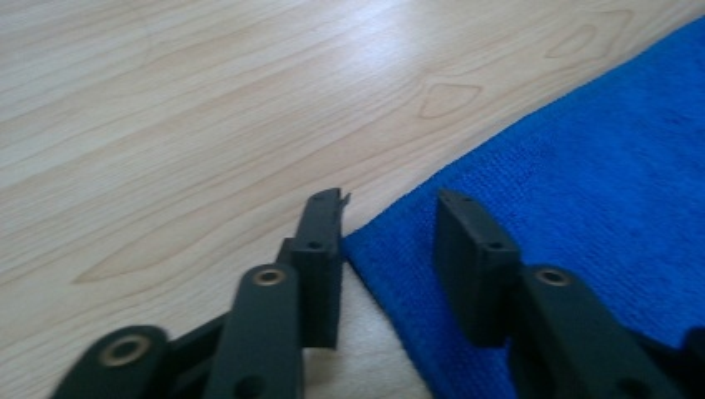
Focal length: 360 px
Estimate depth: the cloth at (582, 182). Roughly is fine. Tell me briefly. Somewhere near 108 millimetres.
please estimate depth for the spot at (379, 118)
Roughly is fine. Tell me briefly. Roughly 139 millimetres from the viewpoint.
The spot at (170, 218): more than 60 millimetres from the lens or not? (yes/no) Yes.
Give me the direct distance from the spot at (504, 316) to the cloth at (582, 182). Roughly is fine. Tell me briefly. About 59 millimetres, straight-line.
